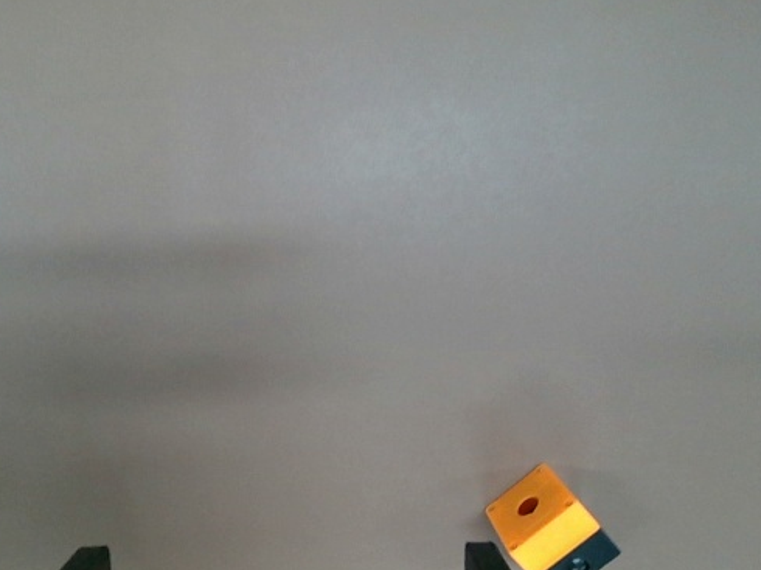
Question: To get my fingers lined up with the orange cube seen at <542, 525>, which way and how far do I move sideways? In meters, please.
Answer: Roughly 0.189 m right for the orange cube seen at <542, 525>.

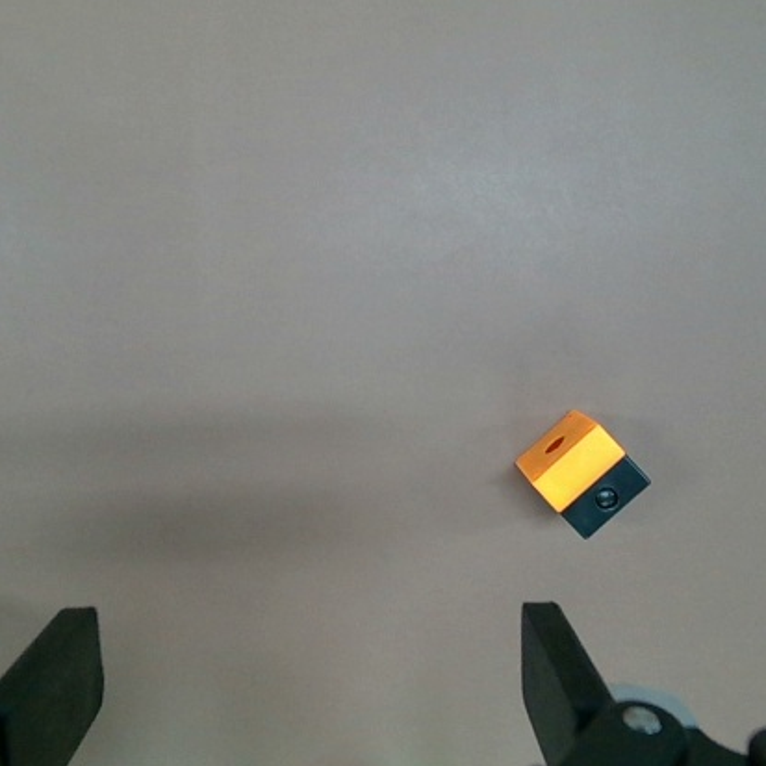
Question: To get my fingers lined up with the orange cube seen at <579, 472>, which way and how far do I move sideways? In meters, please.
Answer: Roughly 0.188 m right for the orange cube seen at <579, 472>.

